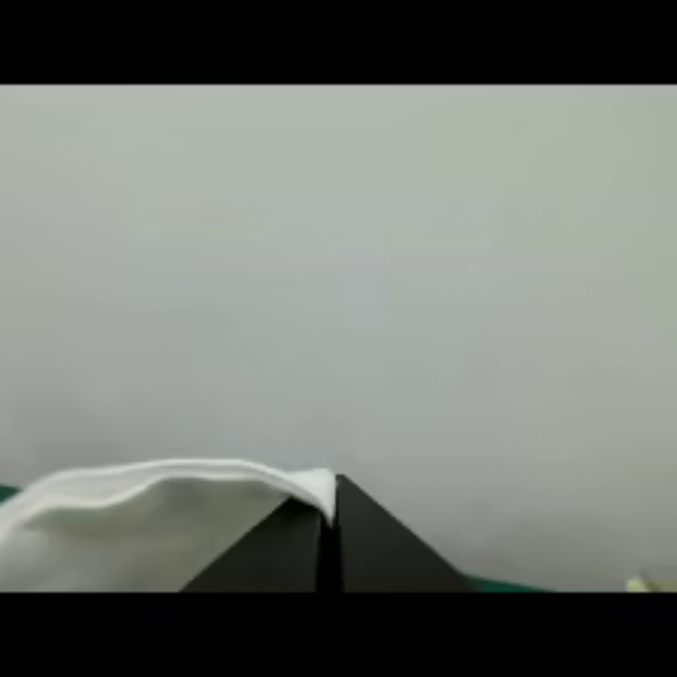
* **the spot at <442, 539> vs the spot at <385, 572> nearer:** The spot at <385, 572>.
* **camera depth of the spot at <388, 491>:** 66 centimeters.
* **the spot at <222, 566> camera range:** 11 centimeters.
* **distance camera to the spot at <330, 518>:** 14 centimeters.
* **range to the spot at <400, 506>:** 66 centimeters.
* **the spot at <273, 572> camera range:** 11 centimeters.
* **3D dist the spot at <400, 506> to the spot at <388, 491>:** 2 centimeters.
